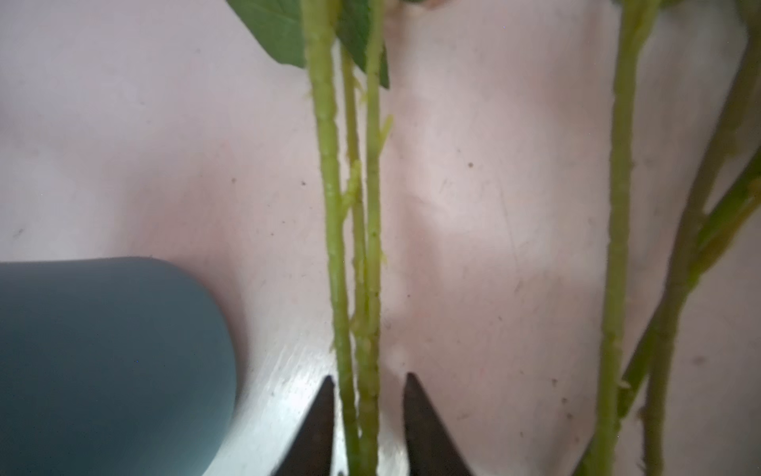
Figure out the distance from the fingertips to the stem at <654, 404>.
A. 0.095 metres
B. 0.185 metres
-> A
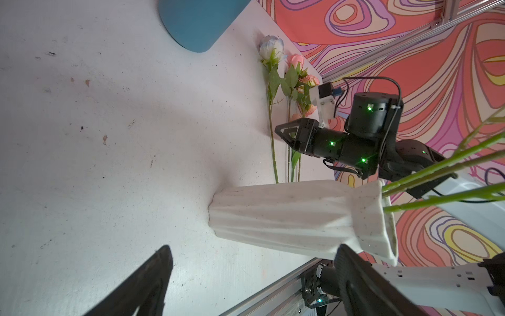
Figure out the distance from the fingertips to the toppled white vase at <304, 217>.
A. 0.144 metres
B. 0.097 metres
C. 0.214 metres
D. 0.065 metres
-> B
